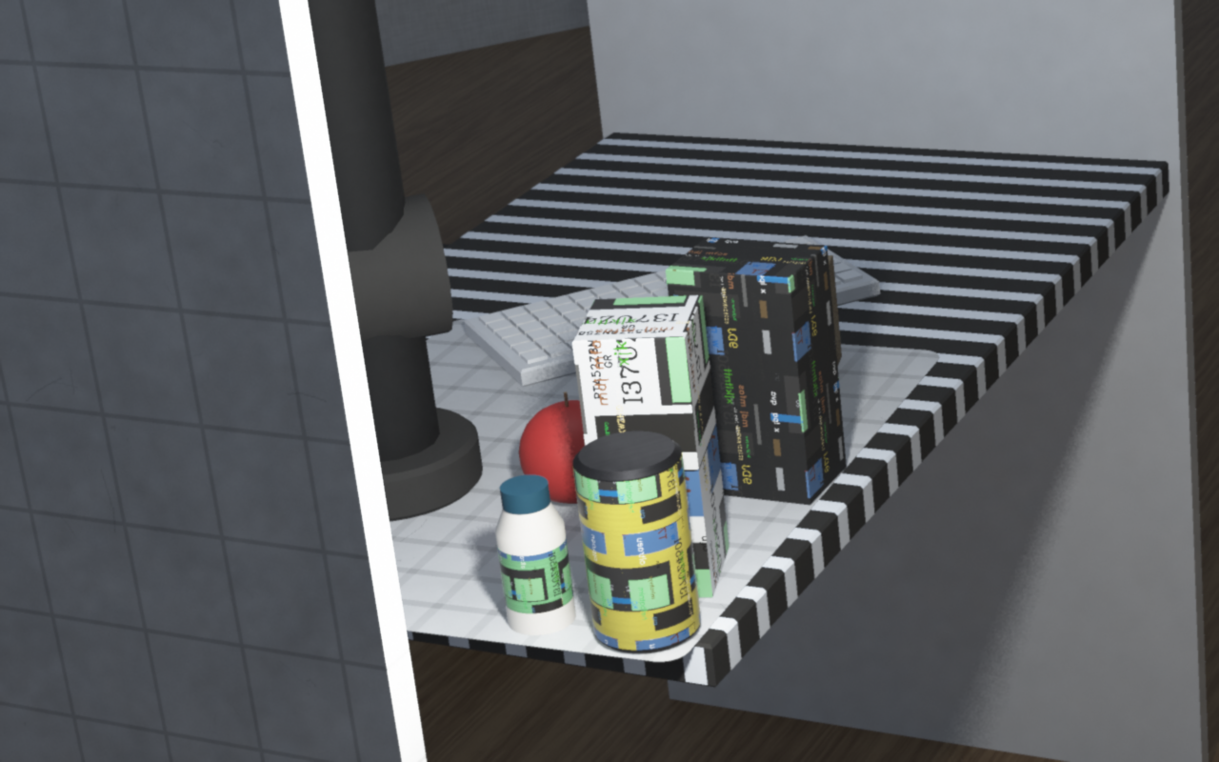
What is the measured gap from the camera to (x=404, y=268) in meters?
1.883

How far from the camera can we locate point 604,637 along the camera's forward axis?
171.8 centimetres

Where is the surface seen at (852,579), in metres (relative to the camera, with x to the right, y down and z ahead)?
(0.238, 0.194, 2.760)

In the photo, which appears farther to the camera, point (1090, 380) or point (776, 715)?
point (776, 715)

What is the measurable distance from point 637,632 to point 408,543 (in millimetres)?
248

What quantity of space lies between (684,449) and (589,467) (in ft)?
0.266

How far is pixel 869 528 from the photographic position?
8.947ft

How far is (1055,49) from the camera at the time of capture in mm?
2441

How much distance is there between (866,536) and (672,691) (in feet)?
1.029

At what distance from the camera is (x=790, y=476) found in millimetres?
1876

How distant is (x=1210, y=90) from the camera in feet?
15.069

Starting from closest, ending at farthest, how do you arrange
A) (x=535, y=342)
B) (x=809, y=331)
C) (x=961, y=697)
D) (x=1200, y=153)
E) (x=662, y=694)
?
(x=809, y=331), (x=535, y=342), (x=961, y=697), (x=662, y=694), (x=1200, y=153)

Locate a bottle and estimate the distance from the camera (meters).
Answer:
(533,558), 1.730 meters

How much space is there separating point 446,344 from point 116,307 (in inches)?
34.33

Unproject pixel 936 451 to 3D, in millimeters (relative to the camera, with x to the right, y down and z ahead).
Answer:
(307, 66, 2657)

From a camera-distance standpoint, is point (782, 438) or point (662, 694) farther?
point (662, 694)

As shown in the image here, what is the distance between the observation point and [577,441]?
74.17 inches

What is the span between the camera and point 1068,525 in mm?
2622
